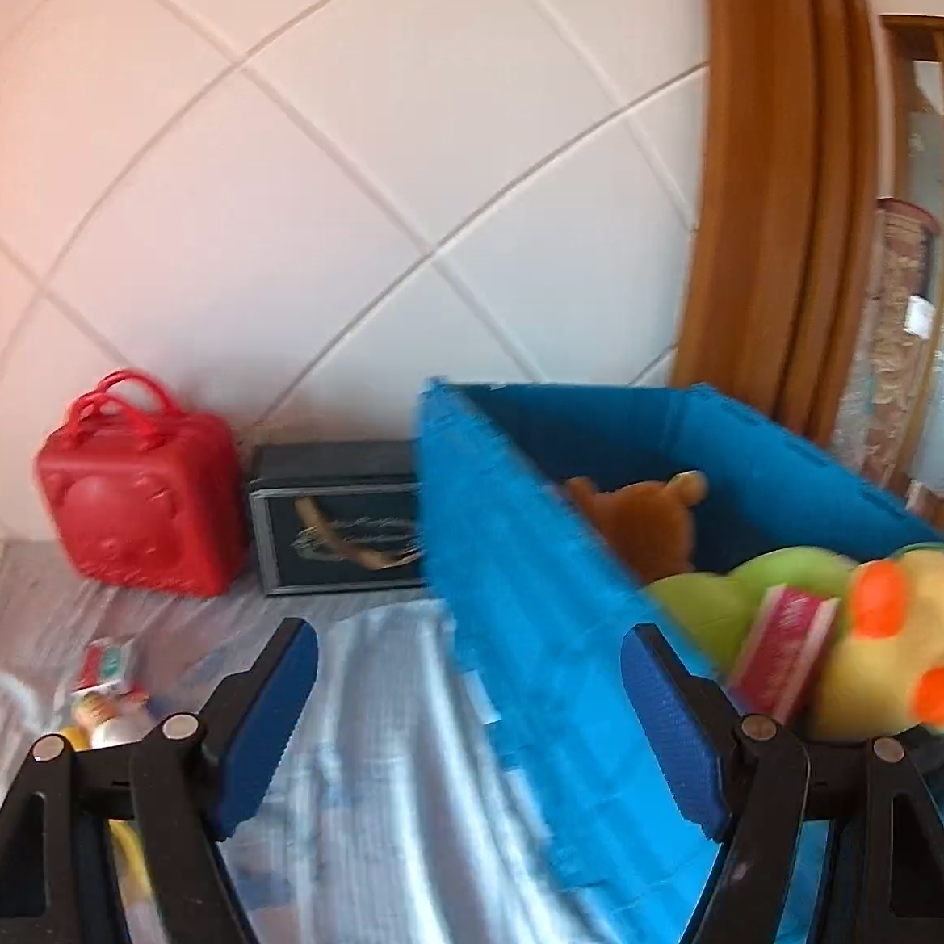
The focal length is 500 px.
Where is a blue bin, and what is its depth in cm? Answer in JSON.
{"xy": [540, 600], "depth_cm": 28.9}
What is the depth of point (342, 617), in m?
0.61
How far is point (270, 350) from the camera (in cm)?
65.2
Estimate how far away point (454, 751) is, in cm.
44.8
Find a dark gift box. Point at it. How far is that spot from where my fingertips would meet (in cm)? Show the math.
Where the fingertips would meet: pixel (463, 624), depth ~ 13.1 cm
Dark gift box: pixel (334, 509), depth ~ 58.2 cm
Forward = object depth - fingertip depth = 58.2 - 13.1 = 45.1 cm
Right of the fingertips ~ -15.5 cm
Down from the fingertips ~ -1.8 cm
Straight-line distance = sqrt(forward**2 + right**2 + down**2) = sqrt(45.1**2 + (-15.5)**2 + (-1.8)**2) = 47.7 cm
